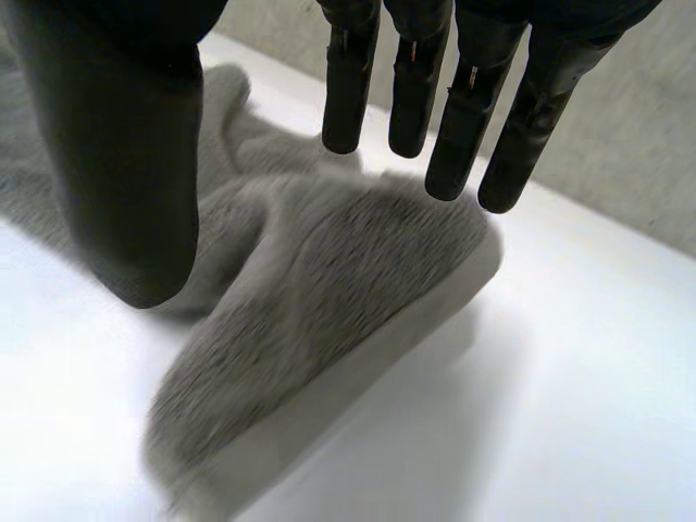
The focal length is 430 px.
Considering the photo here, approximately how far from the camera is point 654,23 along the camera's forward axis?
474 mm

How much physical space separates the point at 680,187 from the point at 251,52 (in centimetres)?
70.4

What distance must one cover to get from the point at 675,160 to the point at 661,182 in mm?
28

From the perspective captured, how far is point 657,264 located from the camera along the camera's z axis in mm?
451

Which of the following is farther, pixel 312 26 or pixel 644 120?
pixel 312 26

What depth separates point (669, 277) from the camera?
0.424 meters

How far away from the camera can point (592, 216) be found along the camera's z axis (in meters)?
0.532

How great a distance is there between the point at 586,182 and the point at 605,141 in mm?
54

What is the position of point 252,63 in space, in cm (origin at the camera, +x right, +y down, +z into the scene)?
(-15.7, -33.3, 73.3)

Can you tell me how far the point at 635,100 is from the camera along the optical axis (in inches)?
19.81

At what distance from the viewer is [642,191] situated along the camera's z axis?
0.527 meters

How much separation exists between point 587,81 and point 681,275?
256 millimetres

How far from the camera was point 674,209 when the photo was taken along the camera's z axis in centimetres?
51.3

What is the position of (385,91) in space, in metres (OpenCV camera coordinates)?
(0.066, -0.265, 0.685)

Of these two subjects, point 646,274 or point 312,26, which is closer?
point 646,274

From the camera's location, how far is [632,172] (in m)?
0.527

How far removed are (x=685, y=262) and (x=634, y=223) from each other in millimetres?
77

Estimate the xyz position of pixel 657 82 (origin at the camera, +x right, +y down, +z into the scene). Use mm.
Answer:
(360, -201, 487)

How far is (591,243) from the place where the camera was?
1.472ft

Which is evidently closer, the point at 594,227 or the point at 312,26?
the point at 594,227
